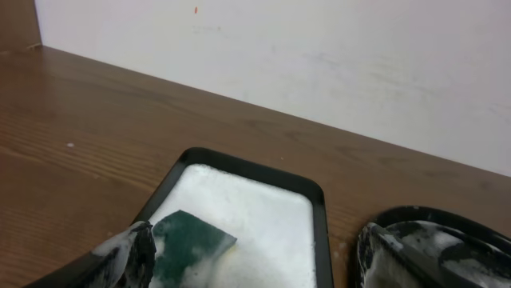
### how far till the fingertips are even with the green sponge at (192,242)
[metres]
0.109 m along the approach axis.

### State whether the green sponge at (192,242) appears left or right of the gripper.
From what I can see, left.

